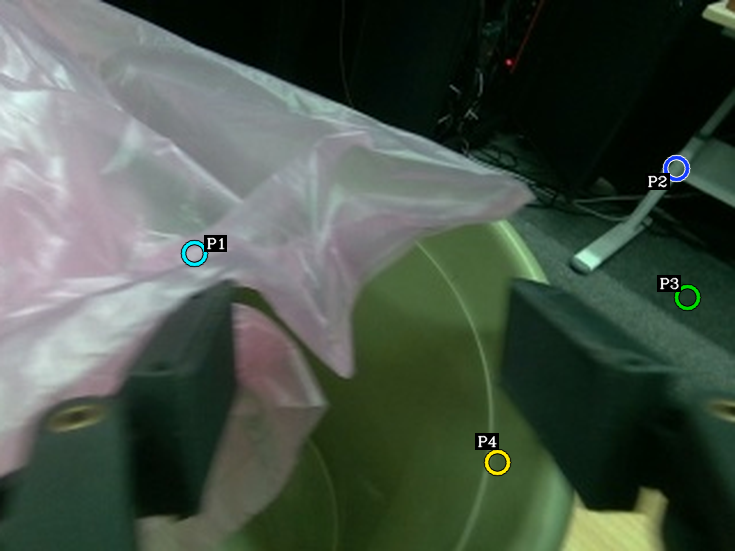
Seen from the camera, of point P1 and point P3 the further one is point P3.
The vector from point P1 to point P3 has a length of 1.83 m.
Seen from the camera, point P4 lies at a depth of 0.15 m.
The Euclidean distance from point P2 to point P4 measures 1.77 m.
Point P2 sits 1.61 m from the camera.
